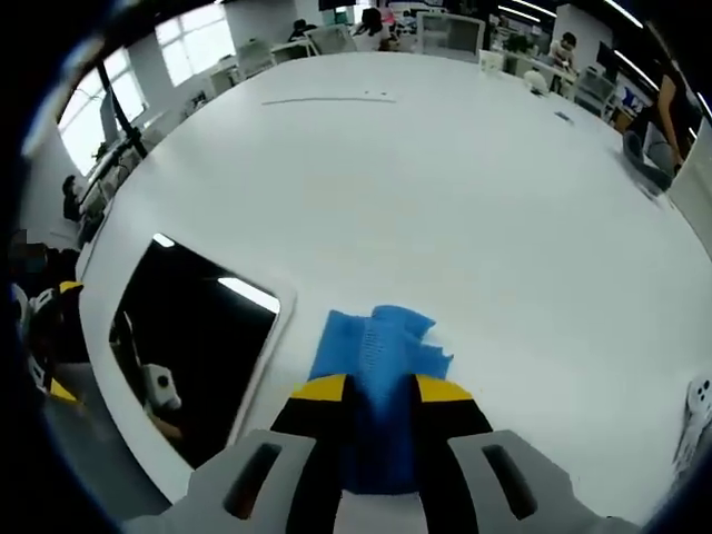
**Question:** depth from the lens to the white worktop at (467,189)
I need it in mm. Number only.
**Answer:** 196

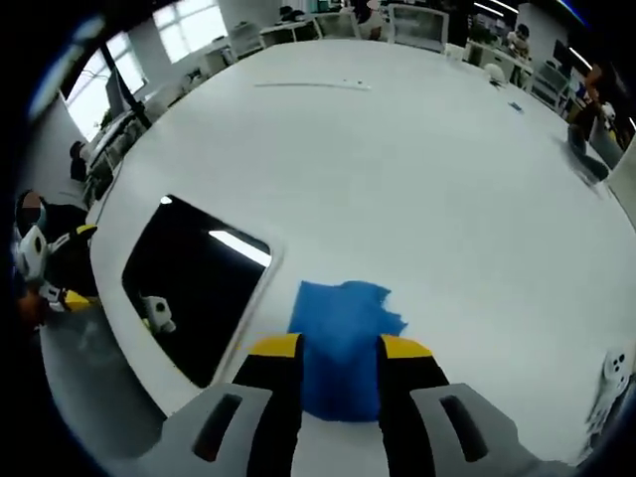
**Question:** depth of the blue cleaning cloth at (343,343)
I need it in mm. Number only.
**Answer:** 130

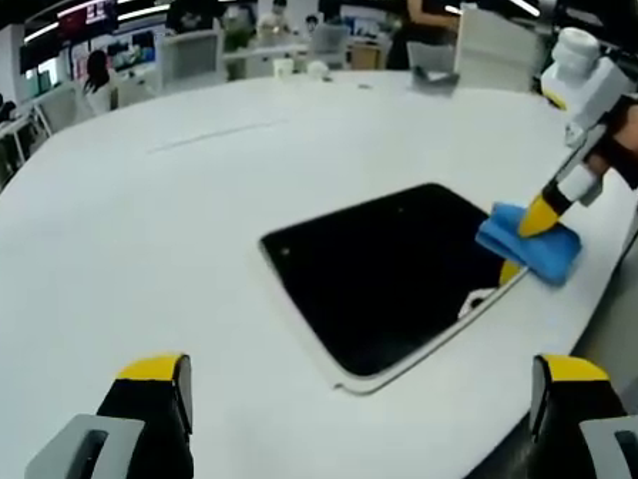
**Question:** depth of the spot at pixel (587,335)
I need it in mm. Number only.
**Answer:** 170

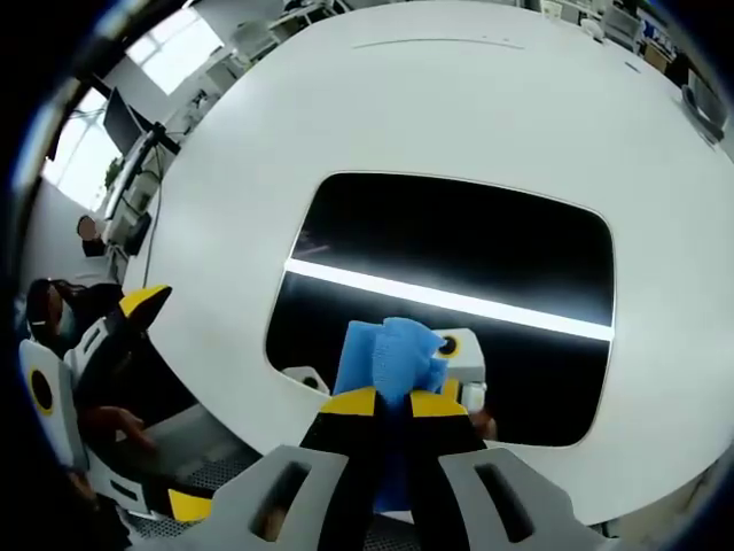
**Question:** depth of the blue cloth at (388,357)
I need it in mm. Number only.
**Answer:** 108

